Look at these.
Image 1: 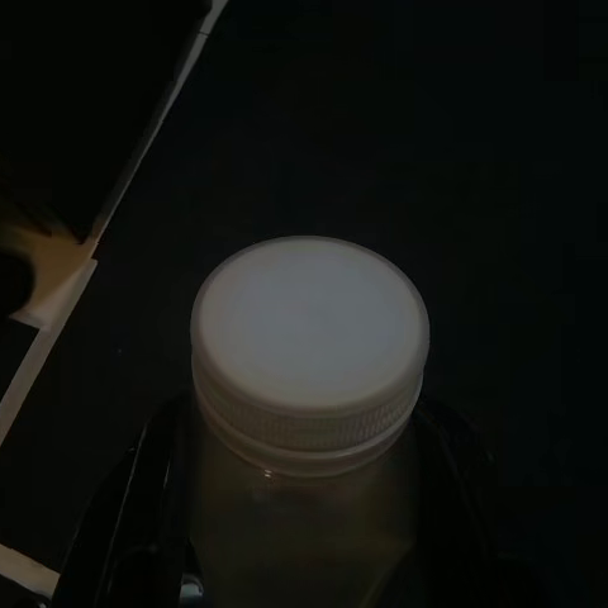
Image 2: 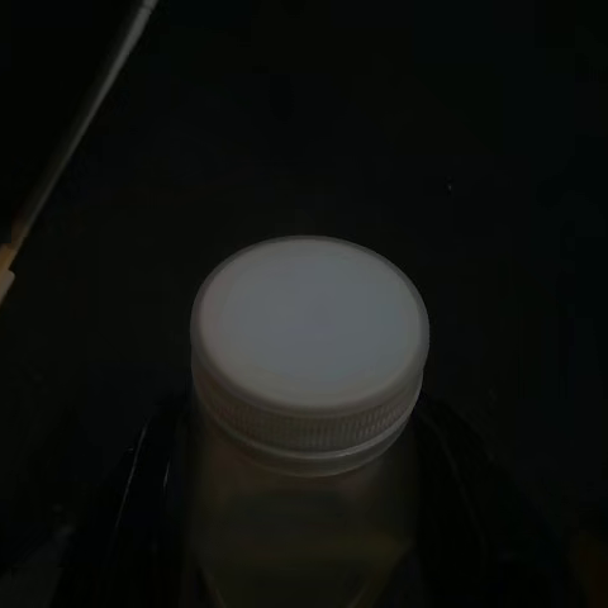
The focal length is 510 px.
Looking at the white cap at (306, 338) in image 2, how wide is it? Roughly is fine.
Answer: Something like 3 centimetres.
